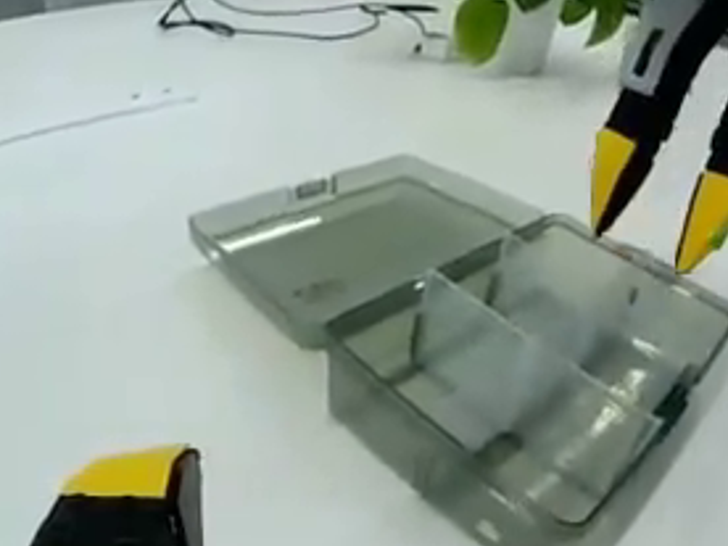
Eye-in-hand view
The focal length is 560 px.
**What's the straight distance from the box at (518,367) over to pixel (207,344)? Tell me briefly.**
They're about 14.1 cm apart.

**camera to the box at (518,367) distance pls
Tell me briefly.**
The box at (518,367) sits about 20.7 cm away.

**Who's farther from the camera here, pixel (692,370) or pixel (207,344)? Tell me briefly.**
Pixel (207,344) lies farther out.

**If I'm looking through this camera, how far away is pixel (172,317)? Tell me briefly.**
26.6 cm from the camera.

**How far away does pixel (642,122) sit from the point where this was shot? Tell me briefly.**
It's 21.8 cm away.

